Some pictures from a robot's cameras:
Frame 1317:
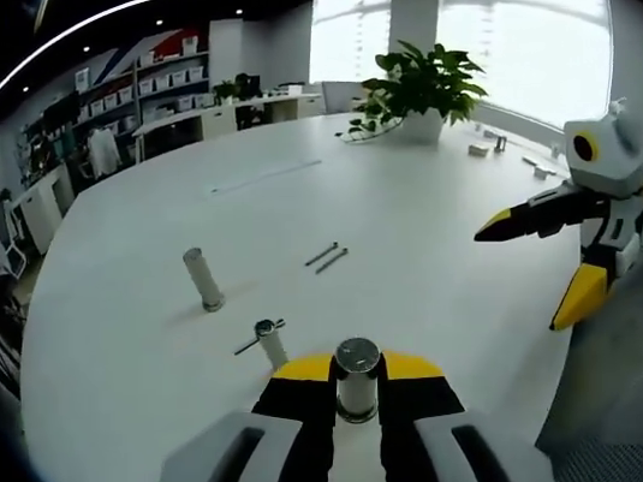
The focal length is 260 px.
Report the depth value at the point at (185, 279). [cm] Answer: 27.4 cm
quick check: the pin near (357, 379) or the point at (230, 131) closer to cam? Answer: The pin near (357, 379)
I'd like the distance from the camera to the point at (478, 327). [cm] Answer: 20.2 cm
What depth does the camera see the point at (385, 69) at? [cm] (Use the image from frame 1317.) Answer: 72.9 cm
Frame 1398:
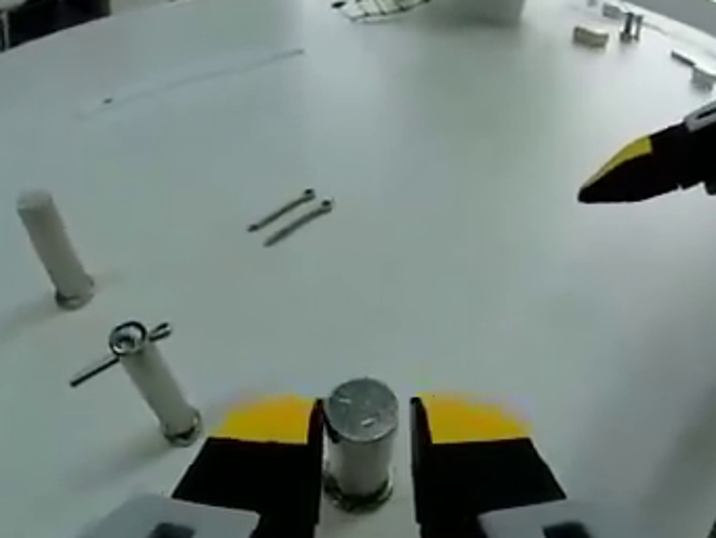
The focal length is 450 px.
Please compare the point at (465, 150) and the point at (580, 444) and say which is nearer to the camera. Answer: The point at (580, 444)
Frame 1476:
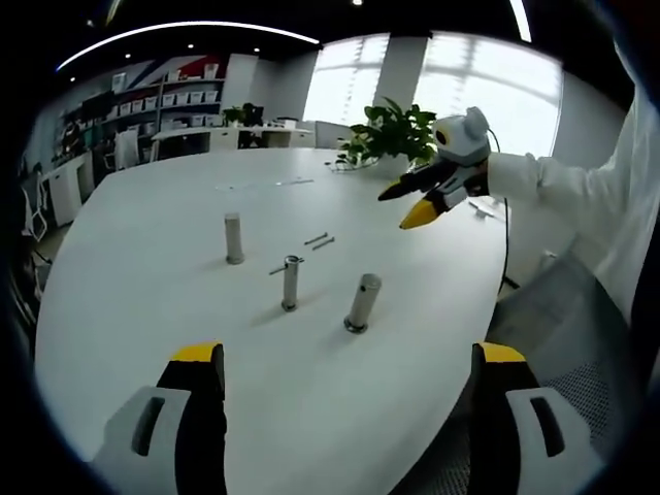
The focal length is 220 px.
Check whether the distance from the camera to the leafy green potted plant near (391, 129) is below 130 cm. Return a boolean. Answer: True
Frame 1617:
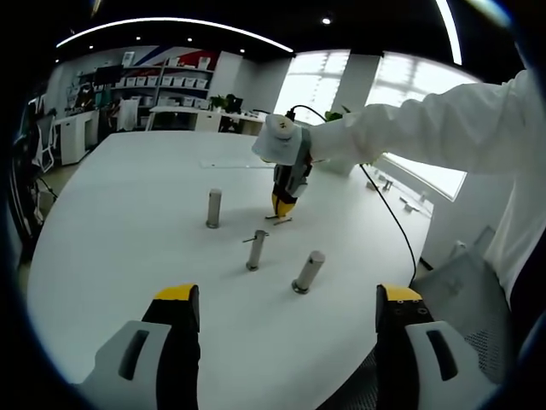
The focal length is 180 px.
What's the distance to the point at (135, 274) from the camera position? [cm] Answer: 16.0 cm
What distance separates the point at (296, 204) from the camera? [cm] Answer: 45.5 cm
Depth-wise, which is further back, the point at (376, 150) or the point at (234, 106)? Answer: The point at (234, 106)
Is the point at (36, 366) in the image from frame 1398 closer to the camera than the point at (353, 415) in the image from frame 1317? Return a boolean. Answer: False
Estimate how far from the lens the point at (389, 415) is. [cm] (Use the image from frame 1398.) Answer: 11.1 cm
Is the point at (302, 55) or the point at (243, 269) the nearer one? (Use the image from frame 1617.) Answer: The point at (243, 269)
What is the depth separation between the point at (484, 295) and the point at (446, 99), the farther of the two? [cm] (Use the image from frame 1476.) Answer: 160.8 cm
